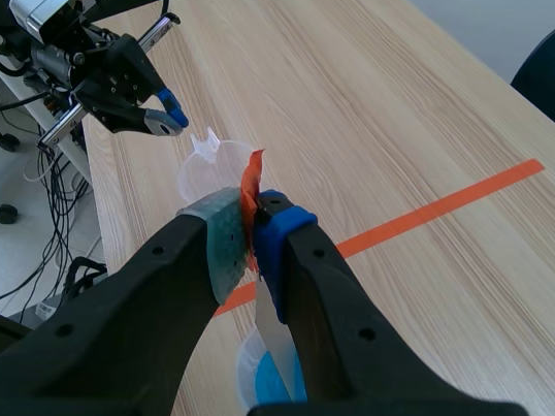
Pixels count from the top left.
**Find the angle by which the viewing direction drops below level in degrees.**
57

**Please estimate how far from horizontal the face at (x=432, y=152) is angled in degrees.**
0

